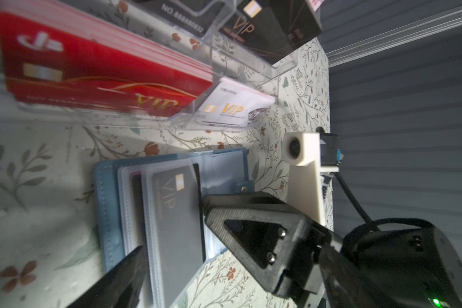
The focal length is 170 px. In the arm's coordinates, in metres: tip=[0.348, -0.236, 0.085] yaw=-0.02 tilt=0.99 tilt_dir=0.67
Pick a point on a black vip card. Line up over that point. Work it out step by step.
Black vip card: pixel (176, 228)
Going straight down, the gripper lands at: (174, 234)
Gap right in the image ≈ 0.001 m
Gap up in the image ≈ 0.004 m
Image right, in the arm's axes = (cos(yaw), sin(yaw)) = (cos(-0.02), sin(-0.02)) = (1.000, -0.020)
Image up, in the arm's axes = (-sin(yaw), cos(yaw)) = (0.020, 1.000)
Move = gap right × image right + gap up × image up = 0.001 × (1.000, -0.020) + 0.004 × (0.020, 1.000) = (0.001, 0.004) m
Target = tip + move = (0.348, -0.236) + (0.001, 0.004) = (0.349, -0.232) m
Length of the move = √(0.001² + 0.004²) = 0.004 m
Lined up already (within 0.02 m)? 0.004 < 0.02, so yes
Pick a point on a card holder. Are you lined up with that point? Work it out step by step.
Card holder: pixel (104, 209)
Going straight down, the gripper lands at: (174, 234)
Gap right in the image ≈ -0.042 m
Gap up in the image ≈ 0.022 m
Image right, in the arm's axes = (cos(yaw), sin(yaw)) = (cos(-0.02), sin(-0.02)) = (1.000, -0.020)
Image up, in the arm's axes = (-sin(yaw), cos(yaw)) = (0.020, 1.000)
Move = gap right × image right + gap up × image up = -0.042 × (1.000, -0.020) + 0.022 × (0.020, 1.000) = (-0.042, 0.023) m
Target = tip + move = (0.348, -0.236) + (-0.042, 0.023) = (0.306, -0.213) m
Length of the move = √((-0.042)² + 0.023²) = 0.048 m
Lined up (within 0.02 m)? 0.048 ≥ 0.02, so no
